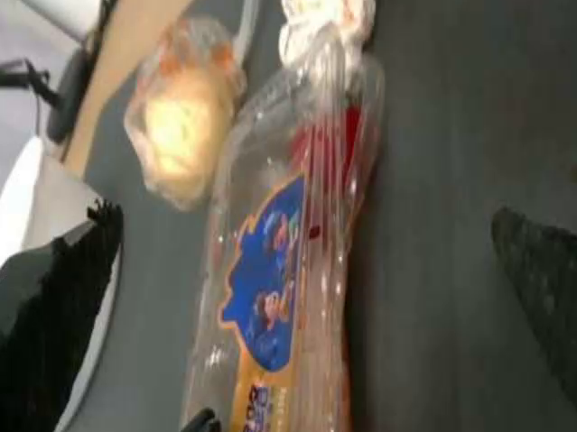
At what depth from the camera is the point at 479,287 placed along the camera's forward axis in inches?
6.55

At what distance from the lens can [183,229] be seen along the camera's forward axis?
346 millimetres

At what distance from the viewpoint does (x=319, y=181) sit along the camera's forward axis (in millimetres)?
191

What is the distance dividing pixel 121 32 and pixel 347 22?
1.849 feet

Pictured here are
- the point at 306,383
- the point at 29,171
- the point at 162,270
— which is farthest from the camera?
the point at 29,171

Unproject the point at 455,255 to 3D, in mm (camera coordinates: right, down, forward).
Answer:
(66, 12, 177)

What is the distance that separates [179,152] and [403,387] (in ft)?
0.630

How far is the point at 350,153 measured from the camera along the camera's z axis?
0.648ft

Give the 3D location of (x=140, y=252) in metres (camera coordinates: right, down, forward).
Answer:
(-0.135, 0.025, 0.395)

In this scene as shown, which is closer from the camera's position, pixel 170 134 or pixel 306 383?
pixel 306 383

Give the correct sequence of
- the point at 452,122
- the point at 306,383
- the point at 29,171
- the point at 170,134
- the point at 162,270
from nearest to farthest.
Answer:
the point at 306,383, the point at 452,122, the point at 170,134, the point at 162,270, the point at 29,171

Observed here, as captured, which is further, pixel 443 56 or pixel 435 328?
pixel 443 56

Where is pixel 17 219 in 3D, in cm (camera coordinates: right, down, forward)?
(-30.0, 0.3, 47.1)

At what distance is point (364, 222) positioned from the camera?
214 mm

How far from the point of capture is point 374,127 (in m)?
0.210

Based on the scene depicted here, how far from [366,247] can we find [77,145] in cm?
62.0

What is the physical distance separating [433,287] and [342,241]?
39 millimetres

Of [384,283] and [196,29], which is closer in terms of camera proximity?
[384,283]

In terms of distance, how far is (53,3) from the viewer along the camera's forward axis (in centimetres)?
88.3

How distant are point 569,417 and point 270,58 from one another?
24.8 centimetres

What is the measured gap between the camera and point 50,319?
85 millimetres

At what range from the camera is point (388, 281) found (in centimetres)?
19.6

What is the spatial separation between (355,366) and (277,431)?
1.88 inches
